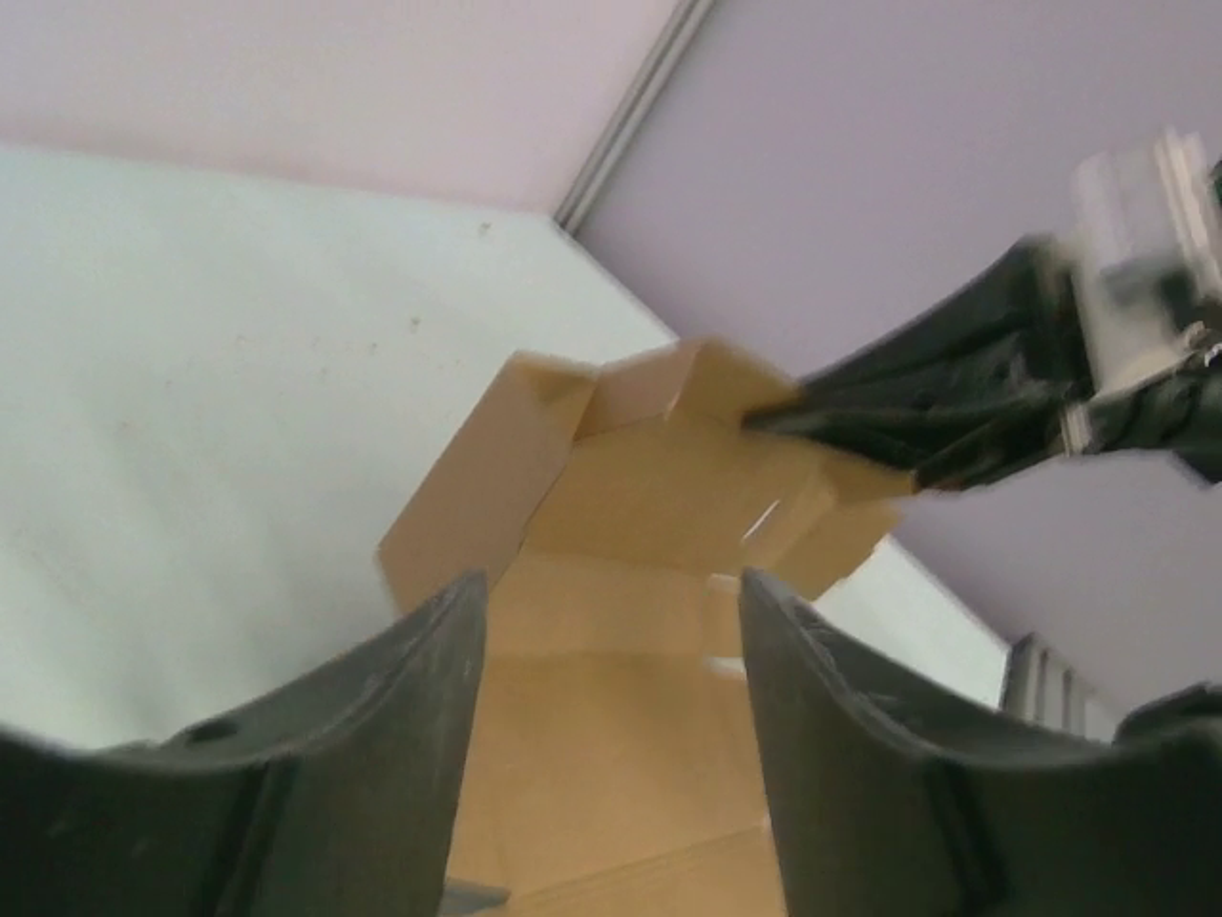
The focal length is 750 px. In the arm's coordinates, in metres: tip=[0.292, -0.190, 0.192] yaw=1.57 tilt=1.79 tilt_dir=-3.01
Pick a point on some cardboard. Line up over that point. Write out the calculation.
Cardboard: at (625, 606)
Spot straight below the gripper: below the image
Offset right in the image ≈ 0.103 m
Offset up in the image ≈ 0.172 m
Image right, in the arm's axes = (cos(yaw), sin(yaw)) = (cos(1.57), sin(1.57)) = (0.001, 1.000)
Image up, in the arm's axes = (-sin(yaw), cos(yaw)) = (-1.000, 0.001)
Move = offset right × image right + offset up × image up = 0.103 × (0.001, 1.000) + 0.172 × (-1.000, 0.001) = (-0.172, 0.103) m
Target = tip + move = (0.292, -0.190) + (-0.172, 0.103) = (0.120, -0.087) m
Length of the move = √((-0.172)² + 0.103²) = 0.200 m
Lined up already (within 0.02 m)? 0.200 ≥ 0.02, so no
